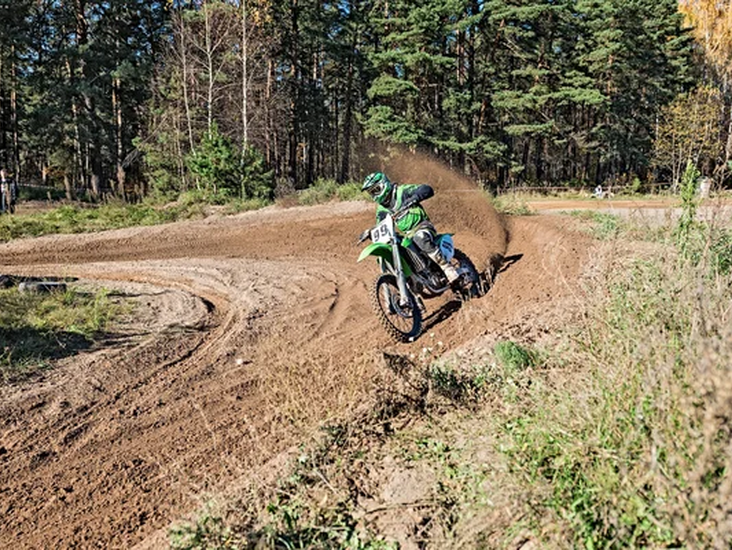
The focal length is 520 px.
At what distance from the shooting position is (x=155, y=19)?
37845 mm

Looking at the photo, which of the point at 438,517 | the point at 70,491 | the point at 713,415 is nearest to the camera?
the point at 713,415

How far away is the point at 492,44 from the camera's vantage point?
122 ft

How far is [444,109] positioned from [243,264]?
27908mm

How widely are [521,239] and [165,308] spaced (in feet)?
24.7

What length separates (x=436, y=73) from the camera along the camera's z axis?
3576 centimetres

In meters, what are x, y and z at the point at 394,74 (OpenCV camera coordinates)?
(2.02, -13.93, 36.52)

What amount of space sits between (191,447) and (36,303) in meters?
5.29

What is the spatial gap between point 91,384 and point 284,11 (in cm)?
3423

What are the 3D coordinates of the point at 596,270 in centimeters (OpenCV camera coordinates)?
(273, -6, 618)

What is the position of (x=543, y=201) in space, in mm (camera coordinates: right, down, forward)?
(8310, -3443, 24529)

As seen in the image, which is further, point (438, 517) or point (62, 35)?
point (62, 35)

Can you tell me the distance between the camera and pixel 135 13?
1413 inches

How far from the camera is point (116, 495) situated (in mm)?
3749

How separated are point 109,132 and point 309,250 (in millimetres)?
25317

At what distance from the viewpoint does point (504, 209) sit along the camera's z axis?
15.6 m

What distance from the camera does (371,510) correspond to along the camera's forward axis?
2967 mm

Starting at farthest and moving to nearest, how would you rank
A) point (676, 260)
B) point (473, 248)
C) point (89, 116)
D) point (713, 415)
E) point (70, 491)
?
point (89, 116), point (473, 248), point (676, 260), point (70, 491), point (713, 415)

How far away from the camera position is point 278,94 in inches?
1256

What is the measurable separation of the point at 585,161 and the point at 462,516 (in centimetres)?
5159

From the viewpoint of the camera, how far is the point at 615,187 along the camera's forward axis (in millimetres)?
32437
